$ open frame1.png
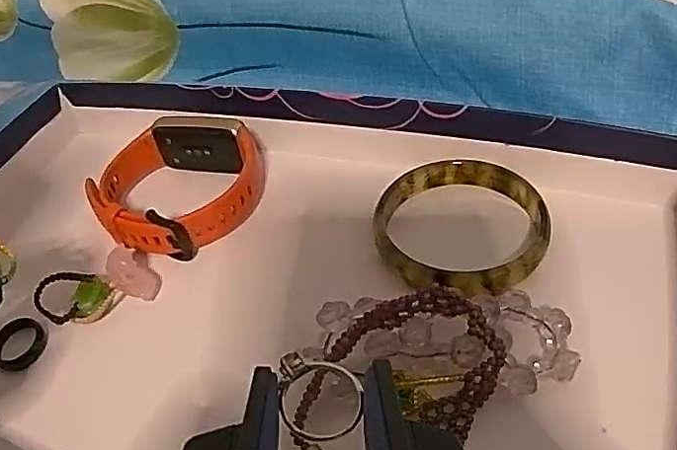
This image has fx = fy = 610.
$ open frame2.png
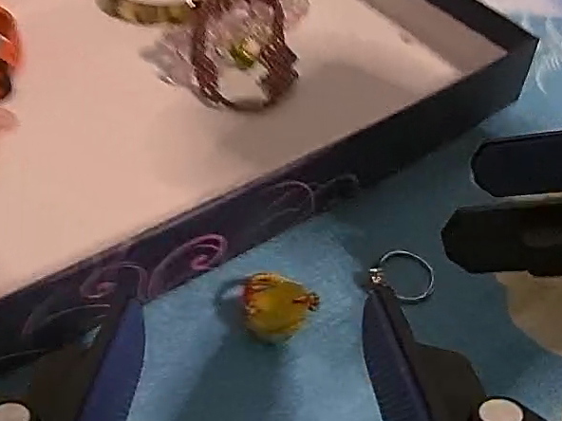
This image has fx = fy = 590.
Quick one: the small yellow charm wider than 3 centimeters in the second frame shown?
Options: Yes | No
No
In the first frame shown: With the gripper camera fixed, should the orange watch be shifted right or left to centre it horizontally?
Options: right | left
right
